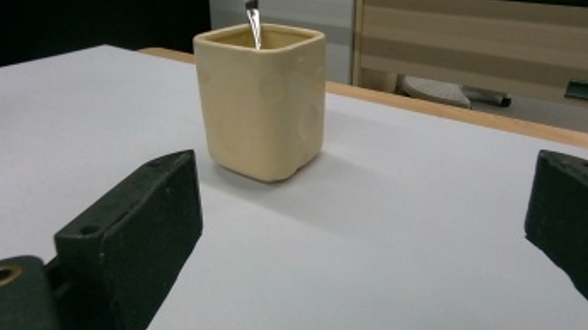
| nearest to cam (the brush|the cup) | cup |
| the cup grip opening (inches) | 3.7 |
